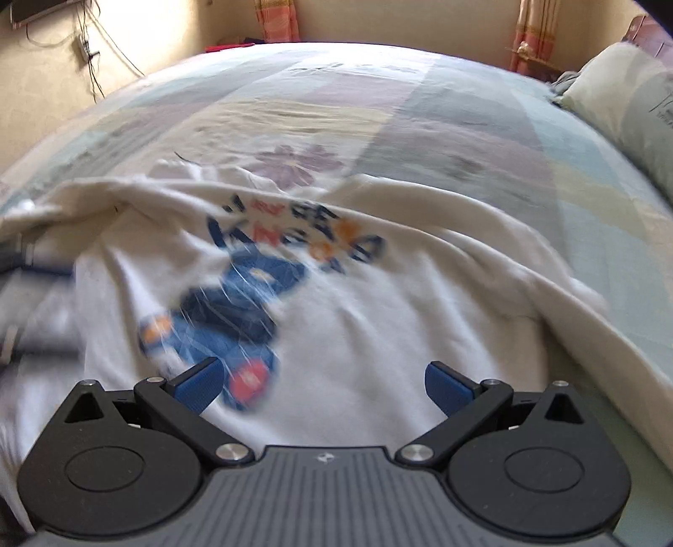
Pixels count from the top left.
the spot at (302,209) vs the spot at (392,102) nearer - the spot at (302,209)
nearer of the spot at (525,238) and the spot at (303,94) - the spot at (525,238)
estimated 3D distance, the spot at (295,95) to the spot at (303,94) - 1.6 cm
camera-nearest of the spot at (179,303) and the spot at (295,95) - the spot at (179,303)
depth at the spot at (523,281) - 17.8 cm
